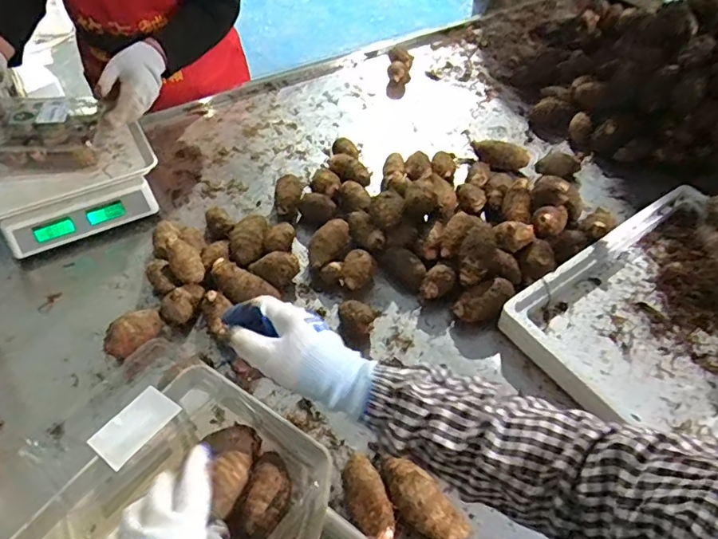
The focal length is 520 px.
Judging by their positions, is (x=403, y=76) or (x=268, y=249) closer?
(x=268, y=249)

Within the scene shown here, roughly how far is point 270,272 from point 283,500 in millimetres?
386

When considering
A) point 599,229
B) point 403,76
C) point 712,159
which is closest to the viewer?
point 599,229

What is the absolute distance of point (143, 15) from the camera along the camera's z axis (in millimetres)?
990

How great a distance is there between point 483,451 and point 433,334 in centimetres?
38.1

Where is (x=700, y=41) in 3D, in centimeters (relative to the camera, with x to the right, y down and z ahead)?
(64.0, -42.8, 97.5)

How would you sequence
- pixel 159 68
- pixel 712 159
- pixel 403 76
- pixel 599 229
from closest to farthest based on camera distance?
pixel 599 229 → pixel 159 68 → pixel 712 159 → pixel 403 76

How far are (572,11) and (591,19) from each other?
0.051 m

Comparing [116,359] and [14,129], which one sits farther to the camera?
[14,129]

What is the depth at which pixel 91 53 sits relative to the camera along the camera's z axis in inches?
42.32

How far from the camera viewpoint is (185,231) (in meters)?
0.844

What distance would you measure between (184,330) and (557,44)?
1.182 m

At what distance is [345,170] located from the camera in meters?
0.949

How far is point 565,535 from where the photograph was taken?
1.238ft

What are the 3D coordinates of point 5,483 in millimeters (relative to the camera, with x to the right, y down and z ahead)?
(-437, 264, 642)

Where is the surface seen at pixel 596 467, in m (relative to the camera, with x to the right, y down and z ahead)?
(0.165, 0.137, 0.361)

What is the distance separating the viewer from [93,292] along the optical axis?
80.9 cm

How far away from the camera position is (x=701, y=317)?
77.0cm

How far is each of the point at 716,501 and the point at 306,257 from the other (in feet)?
2.149

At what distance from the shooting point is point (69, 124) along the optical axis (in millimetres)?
805

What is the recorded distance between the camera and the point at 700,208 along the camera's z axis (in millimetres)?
914

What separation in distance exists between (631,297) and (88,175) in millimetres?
894

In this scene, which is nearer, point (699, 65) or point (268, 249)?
point (268, 249)
